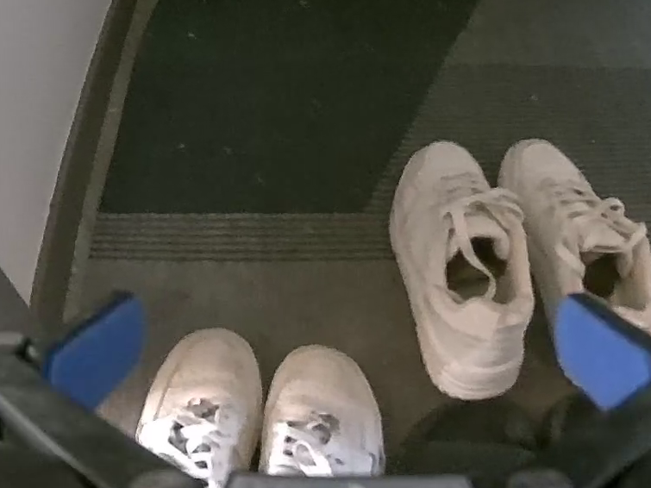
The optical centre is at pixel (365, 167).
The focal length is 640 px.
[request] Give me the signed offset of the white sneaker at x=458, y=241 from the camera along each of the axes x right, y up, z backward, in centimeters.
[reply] 9.3, -8.0, -56.9
